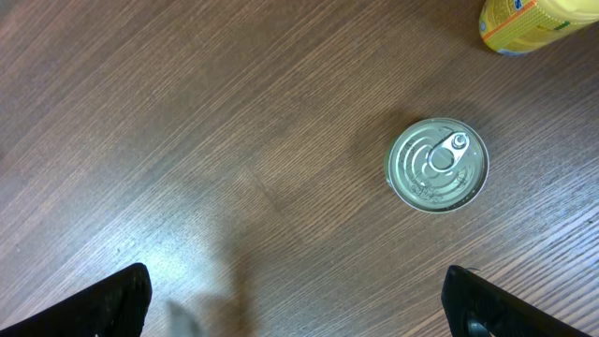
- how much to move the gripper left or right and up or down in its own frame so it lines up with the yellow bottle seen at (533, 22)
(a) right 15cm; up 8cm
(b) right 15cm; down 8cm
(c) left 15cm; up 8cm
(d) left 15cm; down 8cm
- a
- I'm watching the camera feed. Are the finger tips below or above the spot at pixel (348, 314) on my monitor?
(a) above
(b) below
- a
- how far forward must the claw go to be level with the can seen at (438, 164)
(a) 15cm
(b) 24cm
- a
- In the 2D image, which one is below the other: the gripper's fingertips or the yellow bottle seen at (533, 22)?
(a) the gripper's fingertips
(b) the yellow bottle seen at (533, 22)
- a
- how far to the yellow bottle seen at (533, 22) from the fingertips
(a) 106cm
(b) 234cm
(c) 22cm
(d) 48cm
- c
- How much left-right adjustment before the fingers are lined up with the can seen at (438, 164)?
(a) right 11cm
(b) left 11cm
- a
